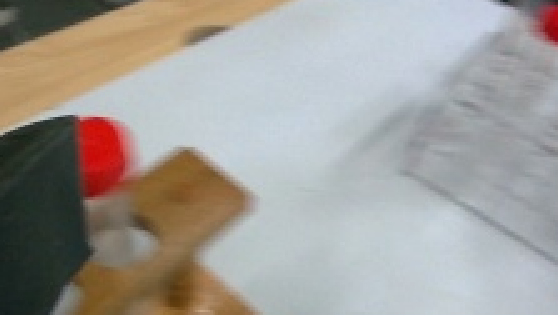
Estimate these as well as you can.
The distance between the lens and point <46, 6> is 57 inches.
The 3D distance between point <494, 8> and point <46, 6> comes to 51 inches.
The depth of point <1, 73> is 15 inches.
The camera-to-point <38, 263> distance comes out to 3 inches.
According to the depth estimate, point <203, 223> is 7 inches from the camera.
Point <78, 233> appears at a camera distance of 3 inches.
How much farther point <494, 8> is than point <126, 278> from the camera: 14 inches.
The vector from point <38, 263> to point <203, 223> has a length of 4 inches.
